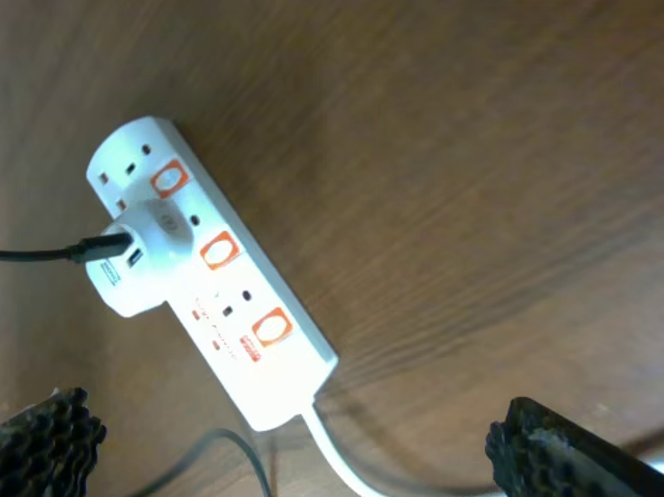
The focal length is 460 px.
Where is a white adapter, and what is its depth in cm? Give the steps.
Pixel: (193, 265)
Endpoints: (96, 153), (287, 421)
Size in pixels = sqrt((287 - 96)^2 + (421 - 153)^2) = 329 px
True size: about 20.8 cm
Distance from the camera = focal length * true size / size in pixels = 460 * 20.8 / 329 = 29.1 cm
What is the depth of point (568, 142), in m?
0.21
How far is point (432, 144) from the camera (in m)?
0.23
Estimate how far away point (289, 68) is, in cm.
26.3
